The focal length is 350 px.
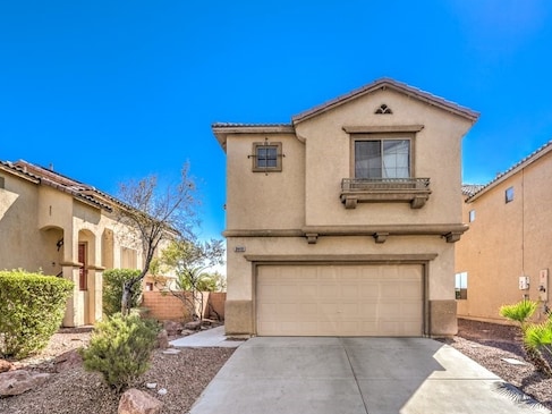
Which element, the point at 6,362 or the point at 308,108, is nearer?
the point at 6,362

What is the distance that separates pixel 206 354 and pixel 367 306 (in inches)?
188

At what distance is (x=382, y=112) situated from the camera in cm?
1038

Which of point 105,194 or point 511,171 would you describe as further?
point 105,194

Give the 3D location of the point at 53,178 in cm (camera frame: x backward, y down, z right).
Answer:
(-1995, -151, -1193)

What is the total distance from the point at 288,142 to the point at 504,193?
10083 mm

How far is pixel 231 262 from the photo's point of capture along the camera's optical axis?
10672 mm

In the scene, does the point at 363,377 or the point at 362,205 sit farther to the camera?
the point at 362,205

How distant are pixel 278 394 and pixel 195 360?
8.89ft

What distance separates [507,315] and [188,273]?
10939 millimetres

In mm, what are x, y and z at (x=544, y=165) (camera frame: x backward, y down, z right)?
(-11743, -1470, 9384)

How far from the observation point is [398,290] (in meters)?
10.3

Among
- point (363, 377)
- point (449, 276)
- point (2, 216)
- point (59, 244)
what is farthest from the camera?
point (59, 244)

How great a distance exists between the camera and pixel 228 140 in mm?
11115

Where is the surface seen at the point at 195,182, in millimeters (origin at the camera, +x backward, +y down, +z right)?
(-12280, -844, -2714)

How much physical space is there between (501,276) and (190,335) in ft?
41.0

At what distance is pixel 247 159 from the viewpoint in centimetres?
1098

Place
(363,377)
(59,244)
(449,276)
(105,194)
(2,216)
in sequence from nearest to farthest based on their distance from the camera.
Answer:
(363,377), (449,276), (2,216), (59,244), (105,194)

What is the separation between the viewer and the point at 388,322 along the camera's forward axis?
33.4 ft

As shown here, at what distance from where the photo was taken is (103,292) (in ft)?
48.3

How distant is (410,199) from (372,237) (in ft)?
5.16

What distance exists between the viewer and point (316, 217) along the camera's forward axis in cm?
1023

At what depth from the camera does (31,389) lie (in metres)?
6.50
